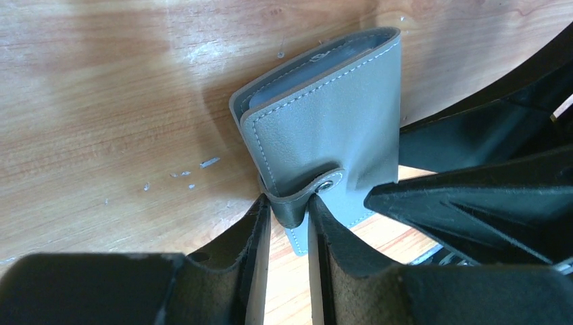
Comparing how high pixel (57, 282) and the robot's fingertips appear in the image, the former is lower.
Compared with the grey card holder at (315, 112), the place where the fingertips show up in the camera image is lower.
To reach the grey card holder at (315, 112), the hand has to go right.
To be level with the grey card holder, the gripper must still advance 0.6 centimetres.
